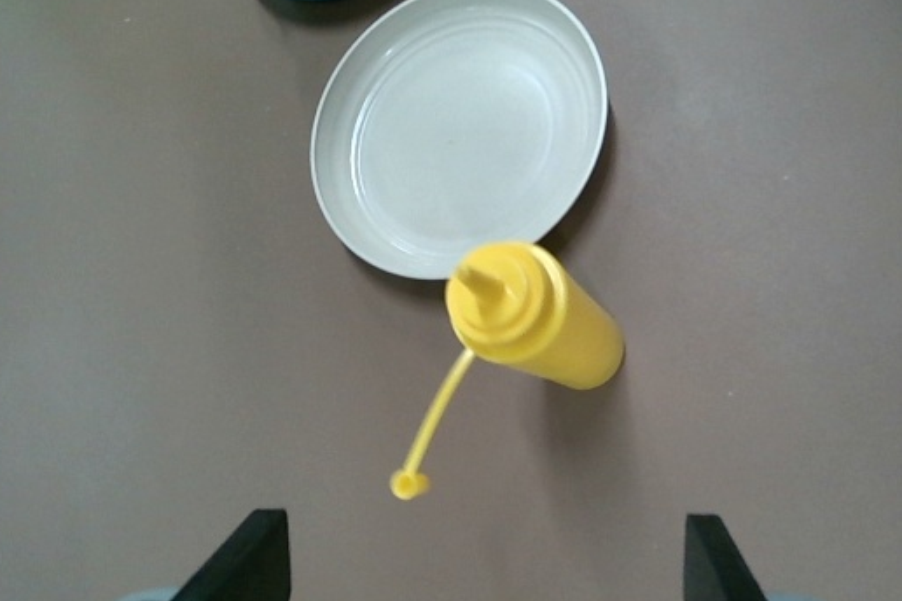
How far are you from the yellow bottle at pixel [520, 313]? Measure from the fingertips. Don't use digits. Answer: Nine centimetres
